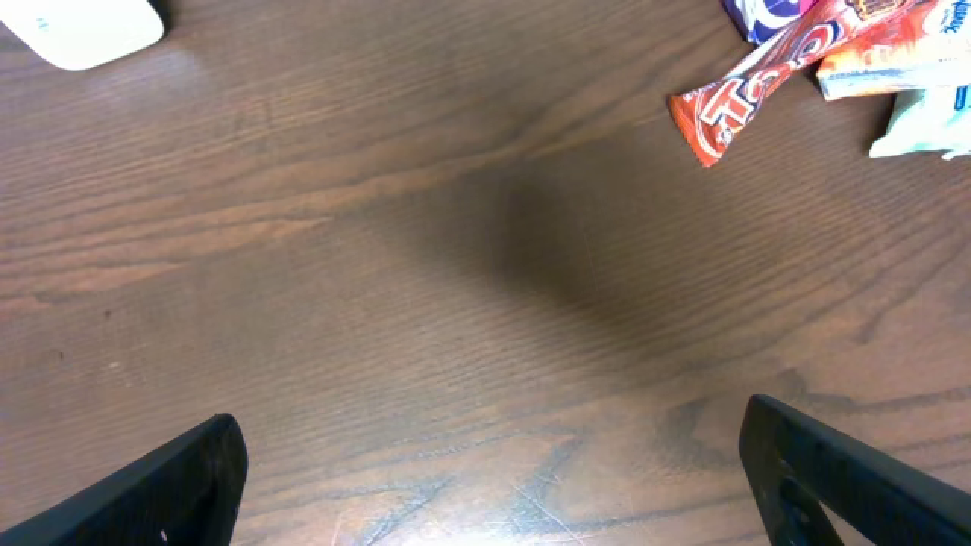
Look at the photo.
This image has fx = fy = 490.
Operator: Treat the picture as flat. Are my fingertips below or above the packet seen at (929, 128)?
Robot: below
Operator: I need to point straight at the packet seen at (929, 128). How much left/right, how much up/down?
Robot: right 27.0 centimeters, then up 2.7 centimeters
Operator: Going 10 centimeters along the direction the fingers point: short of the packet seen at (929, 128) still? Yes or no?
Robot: yes
